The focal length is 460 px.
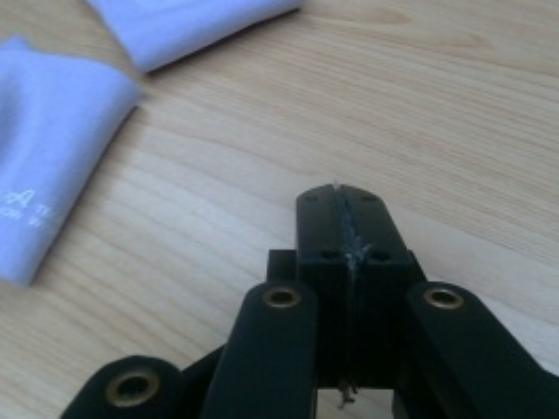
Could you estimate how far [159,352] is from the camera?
134 millimetres

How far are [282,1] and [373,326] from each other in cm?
15.7

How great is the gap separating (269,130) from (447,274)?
0.082 m

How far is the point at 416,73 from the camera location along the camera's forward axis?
0.187 meters

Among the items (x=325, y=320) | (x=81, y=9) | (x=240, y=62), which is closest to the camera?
(x=325, y=320)

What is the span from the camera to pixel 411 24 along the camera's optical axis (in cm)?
20.3

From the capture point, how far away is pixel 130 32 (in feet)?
0.586

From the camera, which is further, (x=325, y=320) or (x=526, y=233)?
(x=526, y=233)

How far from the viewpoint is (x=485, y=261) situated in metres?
0.144

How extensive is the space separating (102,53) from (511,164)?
0.171m

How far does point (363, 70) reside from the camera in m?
0.189

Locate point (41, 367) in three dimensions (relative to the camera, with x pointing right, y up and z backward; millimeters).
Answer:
(-68, -45, -133)

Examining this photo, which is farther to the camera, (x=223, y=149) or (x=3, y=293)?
(x=223, y=149)

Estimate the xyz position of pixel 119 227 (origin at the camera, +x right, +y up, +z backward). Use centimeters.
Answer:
(-5.3, -0.6, -15.5)

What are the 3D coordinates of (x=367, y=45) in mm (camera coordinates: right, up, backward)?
(38, 71, -196)

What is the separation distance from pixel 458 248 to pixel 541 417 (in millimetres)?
103

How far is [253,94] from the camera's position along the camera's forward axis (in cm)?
18.3

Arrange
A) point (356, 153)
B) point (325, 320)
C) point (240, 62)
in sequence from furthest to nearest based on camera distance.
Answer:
1. point (240, 62)
2. point (356, 153)
3. point (325, 320)

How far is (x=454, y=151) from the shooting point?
16.6cm

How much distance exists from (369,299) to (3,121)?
152 millimetres

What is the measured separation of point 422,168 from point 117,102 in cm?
11.4

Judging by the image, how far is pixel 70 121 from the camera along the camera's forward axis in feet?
0.535

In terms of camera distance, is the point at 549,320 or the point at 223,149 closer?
the point at 549,320
